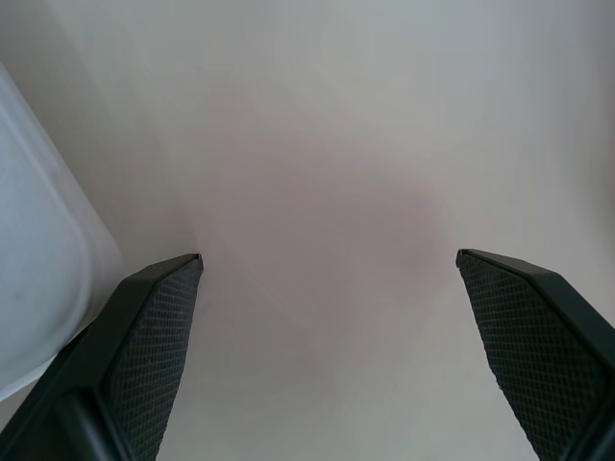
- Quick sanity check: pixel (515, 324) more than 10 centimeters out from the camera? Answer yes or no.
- no
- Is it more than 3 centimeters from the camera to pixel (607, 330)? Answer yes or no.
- yes
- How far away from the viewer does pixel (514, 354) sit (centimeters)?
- 7.6 centimeters
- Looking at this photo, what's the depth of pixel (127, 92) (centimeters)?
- 9.5 centimeters
